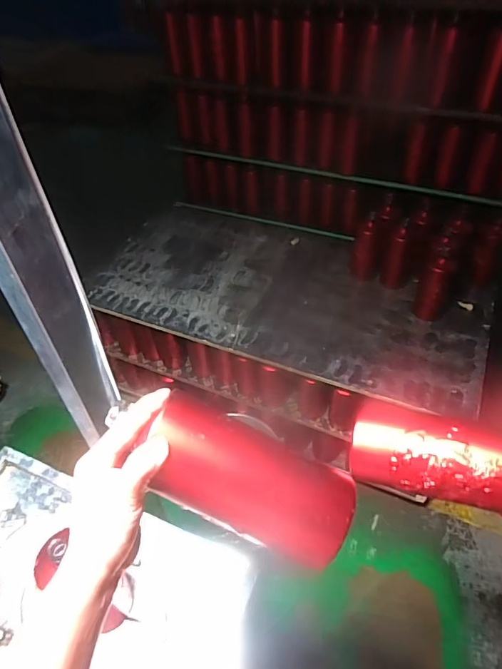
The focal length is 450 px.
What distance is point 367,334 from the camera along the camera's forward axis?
1222 mm

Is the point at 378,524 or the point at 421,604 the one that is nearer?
the point at 421,604

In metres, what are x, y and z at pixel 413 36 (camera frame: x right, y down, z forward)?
(0.408, -0.748, 1.120)

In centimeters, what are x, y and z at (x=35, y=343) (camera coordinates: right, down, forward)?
(-24.0, 1.0, 49.7)

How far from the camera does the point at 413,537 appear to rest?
140.4cm

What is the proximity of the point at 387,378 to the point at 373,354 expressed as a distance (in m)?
0.08

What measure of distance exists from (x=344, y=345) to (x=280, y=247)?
0.49 metres

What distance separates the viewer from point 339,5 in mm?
1147

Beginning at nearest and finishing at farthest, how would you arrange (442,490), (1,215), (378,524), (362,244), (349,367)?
(1,215) < (442,490) < (349,367) < (362,244) < (378,524)

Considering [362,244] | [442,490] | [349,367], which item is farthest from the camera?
[362,244]

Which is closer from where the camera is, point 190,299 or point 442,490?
point 442,490

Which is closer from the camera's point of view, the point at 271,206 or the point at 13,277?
the point at 13,277

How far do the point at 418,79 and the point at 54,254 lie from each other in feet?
3.71

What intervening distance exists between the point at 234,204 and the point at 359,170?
1.604 feet

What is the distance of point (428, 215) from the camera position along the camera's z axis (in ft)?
4.14

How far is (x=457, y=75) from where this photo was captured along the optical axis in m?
1.12

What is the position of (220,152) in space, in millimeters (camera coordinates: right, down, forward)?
(-108, -645, 1588)

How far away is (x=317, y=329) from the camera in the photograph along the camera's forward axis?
49.06 inches

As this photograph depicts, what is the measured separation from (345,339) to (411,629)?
2.525ft

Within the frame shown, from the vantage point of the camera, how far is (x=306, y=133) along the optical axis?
4.596 ft

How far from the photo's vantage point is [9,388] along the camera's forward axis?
6.063ft

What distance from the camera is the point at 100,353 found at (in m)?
0.56

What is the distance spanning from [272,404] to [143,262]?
2.099ft
